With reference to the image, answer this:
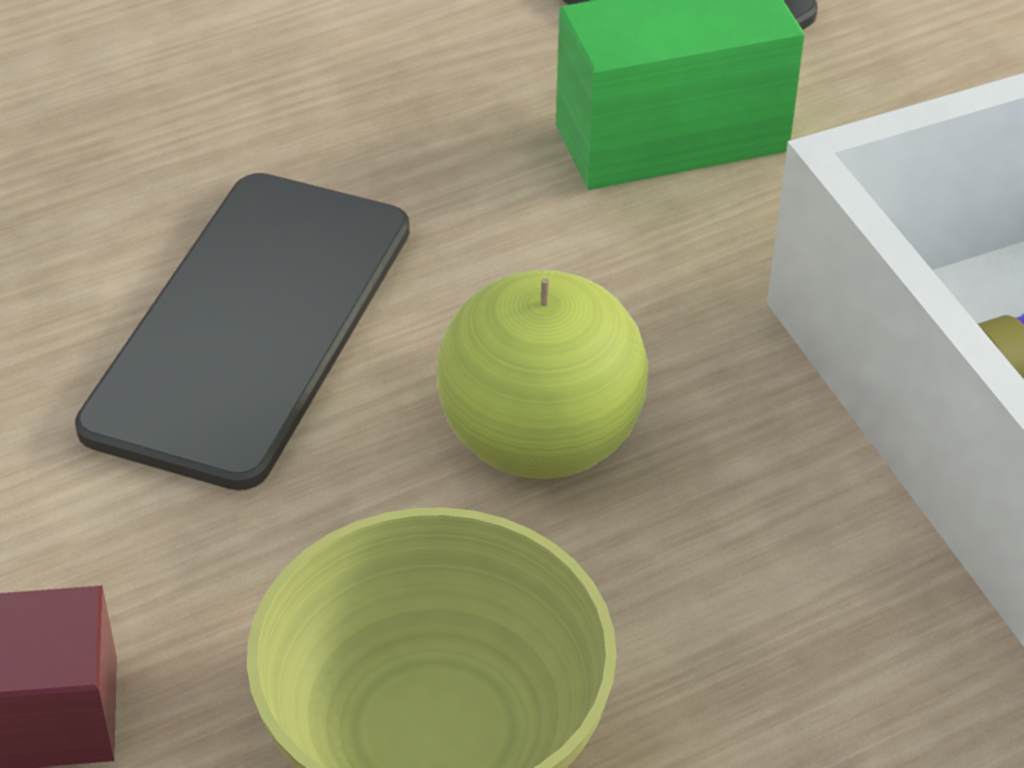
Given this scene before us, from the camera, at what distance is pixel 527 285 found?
0.696 meters

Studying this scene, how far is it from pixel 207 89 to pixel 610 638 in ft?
1.112

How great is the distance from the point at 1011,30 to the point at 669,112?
177 millimetres

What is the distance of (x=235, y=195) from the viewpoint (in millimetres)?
806

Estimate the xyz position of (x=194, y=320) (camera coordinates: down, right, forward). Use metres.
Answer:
(-0.022, -0.111, 0.760)

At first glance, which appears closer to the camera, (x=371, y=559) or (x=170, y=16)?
(x=371, y=559)

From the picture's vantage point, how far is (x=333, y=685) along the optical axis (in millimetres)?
653

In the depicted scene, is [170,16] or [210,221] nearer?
[210,221]

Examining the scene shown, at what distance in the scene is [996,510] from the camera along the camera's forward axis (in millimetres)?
667

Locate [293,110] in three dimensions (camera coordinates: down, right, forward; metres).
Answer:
(-0.107, -0.085, 0.853)

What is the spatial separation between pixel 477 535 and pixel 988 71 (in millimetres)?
342

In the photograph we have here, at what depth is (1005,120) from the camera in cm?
74.9

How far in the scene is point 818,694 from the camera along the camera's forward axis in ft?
2.174

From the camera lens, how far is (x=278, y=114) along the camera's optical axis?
2.794 feet

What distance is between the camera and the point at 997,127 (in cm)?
74.9

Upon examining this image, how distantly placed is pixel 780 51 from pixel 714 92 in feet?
0.092

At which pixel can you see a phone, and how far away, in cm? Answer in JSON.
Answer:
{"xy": [244, 332], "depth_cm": 75.6}
